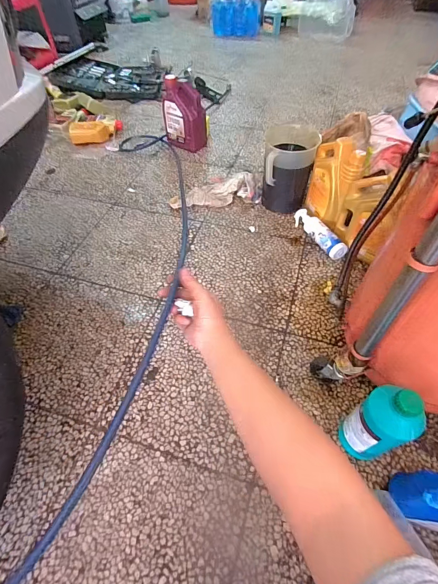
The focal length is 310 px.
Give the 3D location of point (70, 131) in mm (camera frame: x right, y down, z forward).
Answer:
(-718, -777, 1505)

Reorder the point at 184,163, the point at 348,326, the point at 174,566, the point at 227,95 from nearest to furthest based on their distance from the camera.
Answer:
the point at 174,566 < the point at 348,326 < the point at 184,163 < the point at 227,95

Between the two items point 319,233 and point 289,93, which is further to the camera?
point 289,93

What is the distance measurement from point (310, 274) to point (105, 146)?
45.76 inches

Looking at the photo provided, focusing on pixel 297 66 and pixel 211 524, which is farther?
pixel 297 66

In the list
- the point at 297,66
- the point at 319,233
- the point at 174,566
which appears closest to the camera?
the point at 174,566

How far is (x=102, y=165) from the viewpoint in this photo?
4.684ft

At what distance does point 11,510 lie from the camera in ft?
2.08

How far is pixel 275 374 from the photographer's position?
0.81 metres

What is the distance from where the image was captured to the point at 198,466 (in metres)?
0.69

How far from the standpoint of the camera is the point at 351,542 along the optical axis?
259 mm

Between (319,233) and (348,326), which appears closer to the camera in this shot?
(348,326)

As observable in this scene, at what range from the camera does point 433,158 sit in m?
0.45

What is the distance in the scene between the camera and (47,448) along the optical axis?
2.322 ft

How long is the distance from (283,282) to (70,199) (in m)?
0.93

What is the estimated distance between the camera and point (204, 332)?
0.46 meters

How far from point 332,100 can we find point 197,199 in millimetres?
1126

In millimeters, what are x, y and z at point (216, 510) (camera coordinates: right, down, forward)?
(-5, 450, 641)

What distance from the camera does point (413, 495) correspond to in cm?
56.5

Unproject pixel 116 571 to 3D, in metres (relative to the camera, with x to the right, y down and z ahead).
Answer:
(-0.191, 0.522, 0.582)

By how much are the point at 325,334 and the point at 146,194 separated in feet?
2.94

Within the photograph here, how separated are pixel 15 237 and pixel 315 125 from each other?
1.49 m

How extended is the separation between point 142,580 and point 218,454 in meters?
0.25
